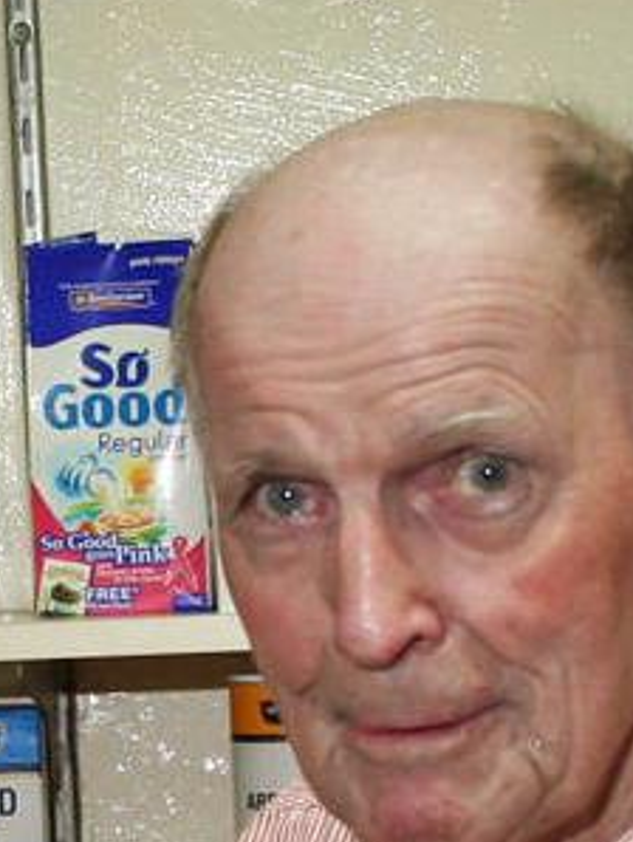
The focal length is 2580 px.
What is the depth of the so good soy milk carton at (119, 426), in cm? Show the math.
Edges: (102, 238), (126, 617)
True span ≈ 27.7 cm
Span in the image = √((126 − 102)² + (617 − 238)²) = 380 px
Depth = focal length × true span / span in the image = 2580 × 27.7 / 380 = 188.1 cm
